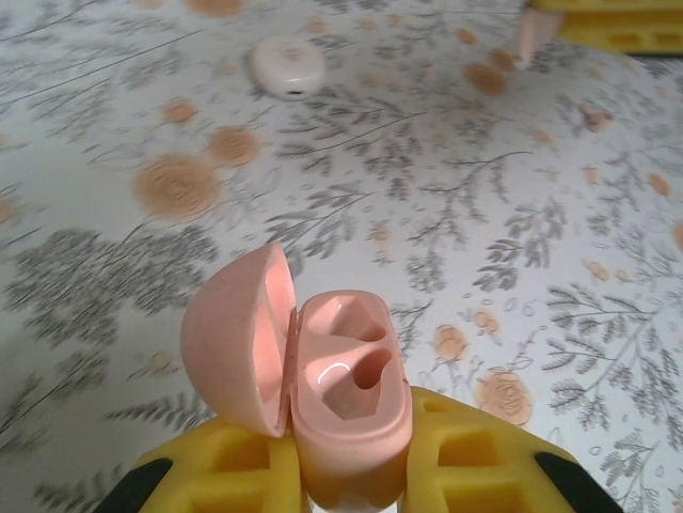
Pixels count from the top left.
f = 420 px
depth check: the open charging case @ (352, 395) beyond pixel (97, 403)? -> no
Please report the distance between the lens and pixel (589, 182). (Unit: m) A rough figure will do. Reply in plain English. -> Relative to the camera, pixel (589, 182) sits at a depth of 0.31 meters.
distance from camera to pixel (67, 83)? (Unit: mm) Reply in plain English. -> The range from the camera to pixel (67, 83) is 230 millimeters.
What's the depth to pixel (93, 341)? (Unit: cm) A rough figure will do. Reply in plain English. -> Measured from the camera, pixel (93, 341) is 17 centimeters away.
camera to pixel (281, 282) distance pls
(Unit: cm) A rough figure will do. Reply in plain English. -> The camera sees pixel (281, 282) at a depth of 9 centimeters.
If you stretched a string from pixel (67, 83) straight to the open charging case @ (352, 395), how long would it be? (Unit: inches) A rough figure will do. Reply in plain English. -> The Euclidean distance from pixel (67, 83) to the open charging case @ (352, 395) measures 10 inches.
